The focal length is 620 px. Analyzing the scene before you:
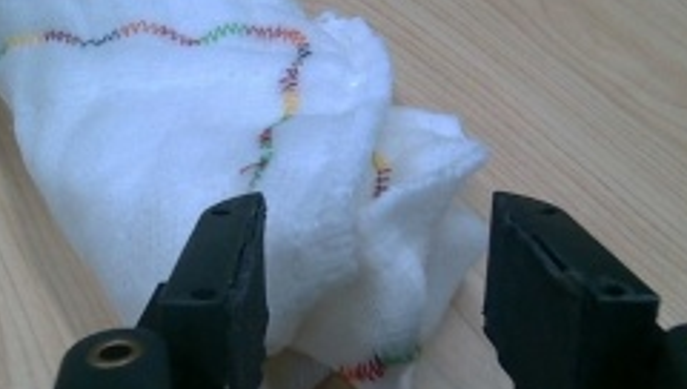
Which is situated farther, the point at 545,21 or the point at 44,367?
the point at 545,21

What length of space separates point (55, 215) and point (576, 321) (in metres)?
0.13

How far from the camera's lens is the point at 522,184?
0.658 feet

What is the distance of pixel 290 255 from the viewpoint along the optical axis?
115mm

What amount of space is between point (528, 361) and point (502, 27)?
0.608ft

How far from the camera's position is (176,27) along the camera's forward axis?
0.18 metres

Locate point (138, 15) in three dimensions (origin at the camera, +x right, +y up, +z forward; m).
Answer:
(-0.061, 0.053, 0.183)

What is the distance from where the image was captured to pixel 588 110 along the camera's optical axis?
0.22 metres

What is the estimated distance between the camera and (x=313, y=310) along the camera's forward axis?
0.13m

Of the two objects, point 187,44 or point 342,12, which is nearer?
point 187,44

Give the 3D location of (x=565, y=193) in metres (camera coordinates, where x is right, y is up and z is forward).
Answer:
(0.070, 0.000, 0.200)

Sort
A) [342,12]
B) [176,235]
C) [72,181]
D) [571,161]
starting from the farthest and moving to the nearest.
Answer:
[342,12], [571,161], [72,181], [176,235]

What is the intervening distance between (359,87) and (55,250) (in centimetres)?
9.6

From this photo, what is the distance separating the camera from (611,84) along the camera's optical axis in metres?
0.23

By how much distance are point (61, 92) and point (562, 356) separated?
0.463ft

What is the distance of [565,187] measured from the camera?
0.661ft

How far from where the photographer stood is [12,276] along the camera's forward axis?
16.6 cm

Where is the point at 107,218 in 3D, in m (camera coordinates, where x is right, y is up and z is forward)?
(-0.053, -0.005, 0.137)

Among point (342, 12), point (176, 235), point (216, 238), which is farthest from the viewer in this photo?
point (342, 12)

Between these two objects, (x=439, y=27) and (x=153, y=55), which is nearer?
(x=153, y=55)

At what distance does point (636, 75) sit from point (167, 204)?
0.615 ft

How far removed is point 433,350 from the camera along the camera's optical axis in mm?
166

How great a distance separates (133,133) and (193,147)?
0.056ft
